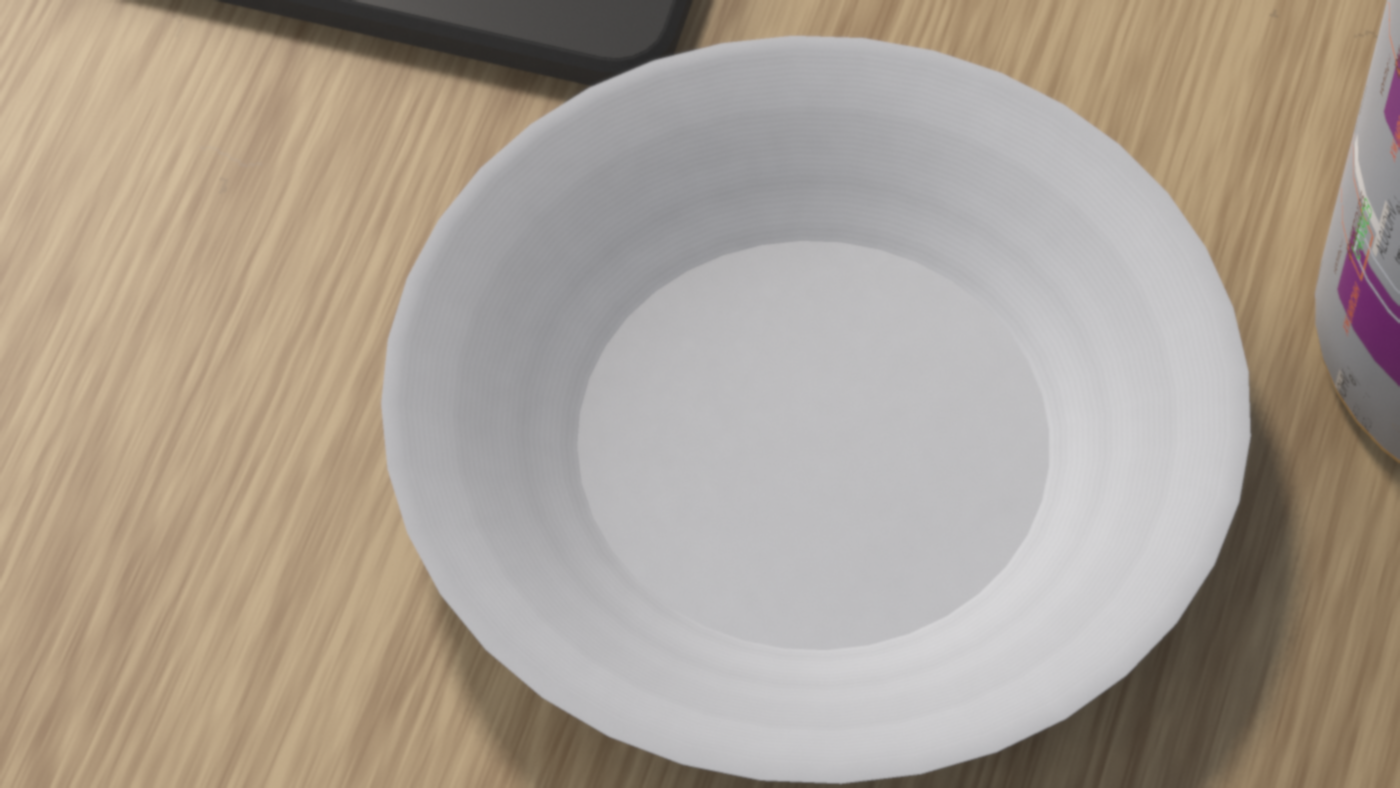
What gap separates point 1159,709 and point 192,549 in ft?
0.523

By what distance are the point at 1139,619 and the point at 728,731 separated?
0.067 metres

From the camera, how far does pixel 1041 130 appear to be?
2.074 feet

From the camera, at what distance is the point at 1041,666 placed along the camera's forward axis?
0.584m

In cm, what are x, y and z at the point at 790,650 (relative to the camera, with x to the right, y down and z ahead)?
(1.4, 4.1, 59.9)

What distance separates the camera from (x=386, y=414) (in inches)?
23.72

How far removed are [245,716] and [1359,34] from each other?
0.762ft

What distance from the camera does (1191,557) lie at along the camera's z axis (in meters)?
0.589

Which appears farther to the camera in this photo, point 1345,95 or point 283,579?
point 1345,95

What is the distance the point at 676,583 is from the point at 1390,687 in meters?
0.116

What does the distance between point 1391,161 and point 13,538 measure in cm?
23.0

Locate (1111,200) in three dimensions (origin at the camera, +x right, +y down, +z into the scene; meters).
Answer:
(0.069, -0.032, 0.626)

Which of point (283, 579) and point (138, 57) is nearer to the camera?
point (283, 579)

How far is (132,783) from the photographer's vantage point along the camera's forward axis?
0.592 meters

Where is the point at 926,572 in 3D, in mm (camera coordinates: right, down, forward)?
(37, 29, 606)

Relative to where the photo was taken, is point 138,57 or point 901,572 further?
point 138,57

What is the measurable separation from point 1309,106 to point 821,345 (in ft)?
0.331

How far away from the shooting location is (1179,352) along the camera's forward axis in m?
0.612

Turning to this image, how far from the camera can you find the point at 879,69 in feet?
2.094

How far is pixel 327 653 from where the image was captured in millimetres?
604

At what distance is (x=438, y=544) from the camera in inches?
23.26
